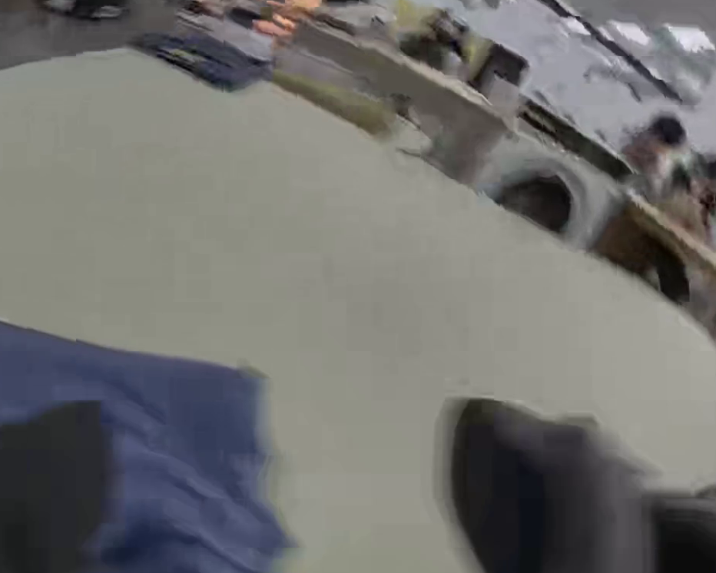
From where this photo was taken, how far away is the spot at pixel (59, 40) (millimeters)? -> about 2131mm
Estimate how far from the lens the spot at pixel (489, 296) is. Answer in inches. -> about 25.4in
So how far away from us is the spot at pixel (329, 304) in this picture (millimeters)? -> about 444mm
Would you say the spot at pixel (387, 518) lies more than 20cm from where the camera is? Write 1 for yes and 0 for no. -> 1
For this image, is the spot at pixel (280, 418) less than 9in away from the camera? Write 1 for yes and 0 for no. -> 0
